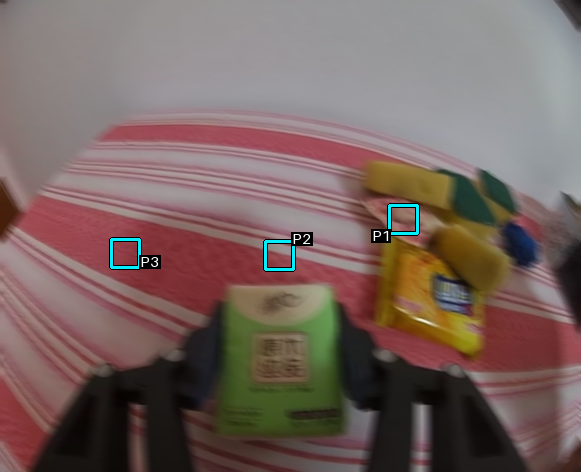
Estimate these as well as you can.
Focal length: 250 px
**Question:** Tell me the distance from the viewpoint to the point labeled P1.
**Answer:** Close to 151 millimetres.

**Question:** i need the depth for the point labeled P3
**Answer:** Looks like 144 millimetres.

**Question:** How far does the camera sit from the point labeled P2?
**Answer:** 155 millimetres from the camera.

